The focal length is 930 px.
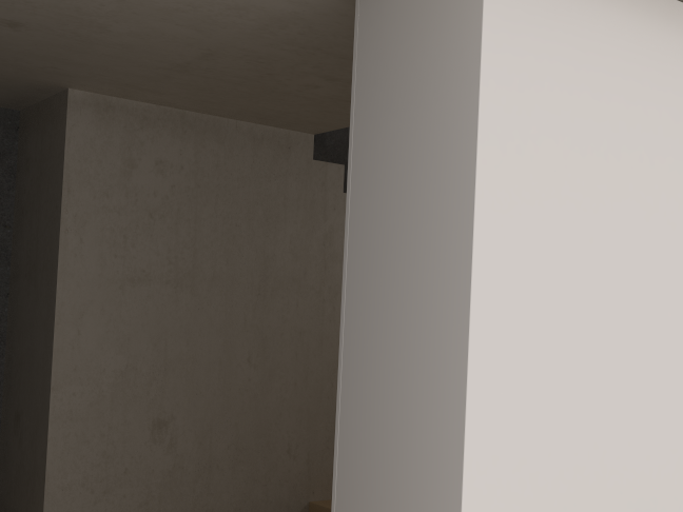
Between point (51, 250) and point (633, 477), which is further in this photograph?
point (51, 250)

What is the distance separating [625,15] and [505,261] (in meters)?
0.97

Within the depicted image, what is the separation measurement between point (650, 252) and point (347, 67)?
1801mm

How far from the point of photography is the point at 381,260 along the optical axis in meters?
2.93

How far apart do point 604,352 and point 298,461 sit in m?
3.23

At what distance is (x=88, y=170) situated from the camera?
505cm

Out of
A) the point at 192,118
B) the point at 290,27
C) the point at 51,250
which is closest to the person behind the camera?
the point at 290,27

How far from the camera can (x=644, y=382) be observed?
3.06 metres

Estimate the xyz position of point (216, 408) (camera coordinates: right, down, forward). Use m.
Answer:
(-0.74, 0.90, 5.48)

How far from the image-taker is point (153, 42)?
407 centimetres

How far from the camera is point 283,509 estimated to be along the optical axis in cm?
574

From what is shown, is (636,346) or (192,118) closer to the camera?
(636,346)

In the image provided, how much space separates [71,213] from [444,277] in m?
2.89

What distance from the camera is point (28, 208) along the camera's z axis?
5377 millimetres

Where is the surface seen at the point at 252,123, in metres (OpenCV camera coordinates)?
(-0.54, -0.80, 5.68)

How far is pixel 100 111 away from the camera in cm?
510

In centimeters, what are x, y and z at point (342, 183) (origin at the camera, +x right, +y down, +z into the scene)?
(0, -47, 607)

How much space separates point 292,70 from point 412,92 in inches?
65.0

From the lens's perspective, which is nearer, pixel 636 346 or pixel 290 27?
pixel 636 346

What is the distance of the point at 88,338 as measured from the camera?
16.5ft

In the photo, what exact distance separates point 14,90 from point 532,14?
3308mm

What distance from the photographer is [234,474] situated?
18.2 feet

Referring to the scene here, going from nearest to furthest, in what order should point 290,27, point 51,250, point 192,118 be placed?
point 290,27 < point 51,250 < point 192,118
